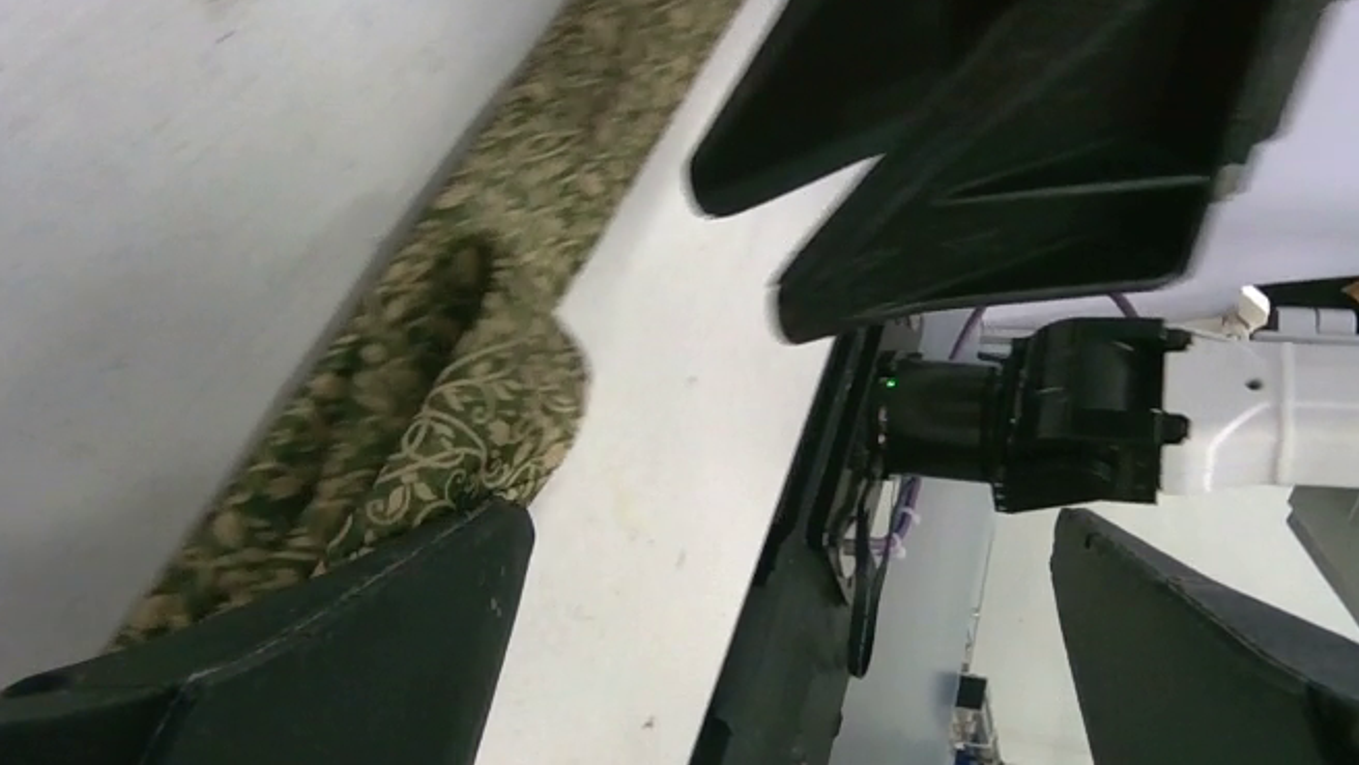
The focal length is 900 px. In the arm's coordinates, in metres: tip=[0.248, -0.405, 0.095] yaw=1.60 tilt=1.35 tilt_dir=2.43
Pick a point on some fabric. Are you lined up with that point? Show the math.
Fabric: at (427, 423)
Where the gripper would land, going straight down: (404, 493)
Offset right in the picture ≈ -0.025 m (measured in the arm's xy plane; from this camera angle, the point appears right of the landing spot)
Offset up in the picture ≈ 0.017 m
Picture right, in the arm's axes = (cos(yaw), sin(yaw)) = (cos(1.60), sin(1.60)) = (-0.029, 1.000)
Picture up, in the arm's axes = (-sin(yaw), cos(yaw)) = (-1.000, -0.029)
Move = offset right · picture right + offset up · picture up = -0.025 · (-0.029, 1.000) + 0.017 · (-1.000, -0.029) = (-0.016, -0.025) m
New position = tip + move = (0.248, -0.405) + (-0.016, -0.025) = (0.232, -0.430) m
Distance to move = √((-0.016)² + (-0.025)²) = 0.030 m
Lined up (within 0.02 m)? 0.030 ≥ 0.02, so no
